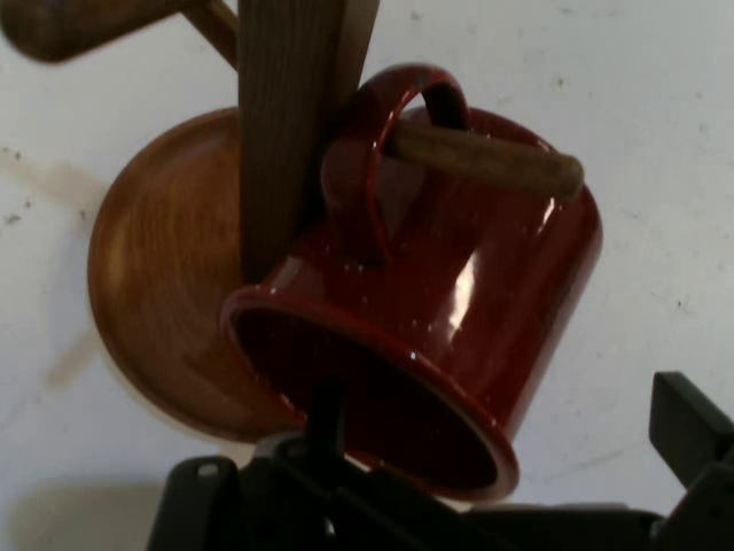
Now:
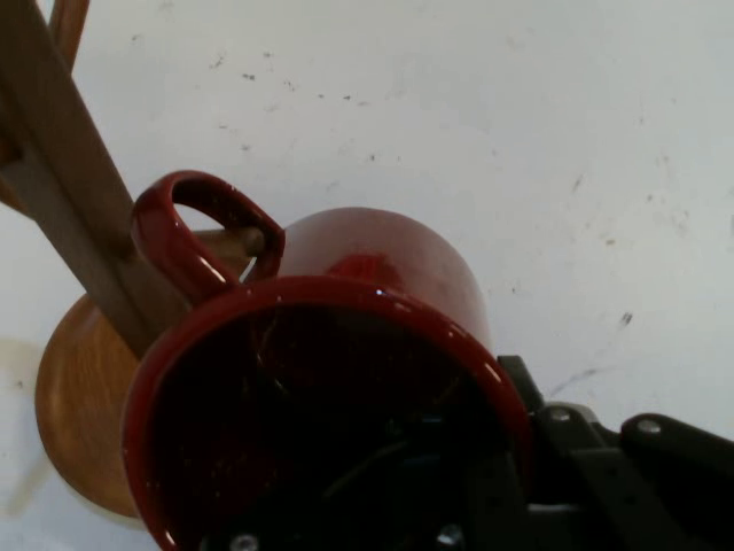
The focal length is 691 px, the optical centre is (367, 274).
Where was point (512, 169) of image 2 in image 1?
[716, 155]
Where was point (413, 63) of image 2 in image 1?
out of view
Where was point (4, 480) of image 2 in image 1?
[26, 329]
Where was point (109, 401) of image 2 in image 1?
[179, 277]
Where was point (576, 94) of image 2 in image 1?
out of view
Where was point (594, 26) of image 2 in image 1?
out of view
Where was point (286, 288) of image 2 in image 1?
moved
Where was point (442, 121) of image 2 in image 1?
[650, 66]
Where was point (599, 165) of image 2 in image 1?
out of view
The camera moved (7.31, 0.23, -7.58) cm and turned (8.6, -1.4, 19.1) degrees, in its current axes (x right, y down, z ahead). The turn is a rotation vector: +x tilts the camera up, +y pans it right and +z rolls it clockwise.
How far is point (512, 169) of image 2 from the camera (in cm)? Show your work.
Same point in image 1: (716, 155)
Lens distortion: small
Without the rotation = (716, 155) rotated by (-8.6, 1.4, -19.1) degrees = (687, 149)
Parallax in x = 687 - 512 = 175 px
Pixels from centre = 687 - 367 = 320 px
Depth = (focal length * move right - pixels from centre * move ahead) / parallax = (691 * 7.31 - 320 * (-7.58)) / 175 = (5051.21 - (-2425.6)) / 175 = 7476.81 / 175 = 42.7 cm
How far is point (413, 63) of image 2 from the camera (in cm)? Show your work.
Same point in image 1: out of view, so can't triangulate
Depth ≈ 48.0 cm
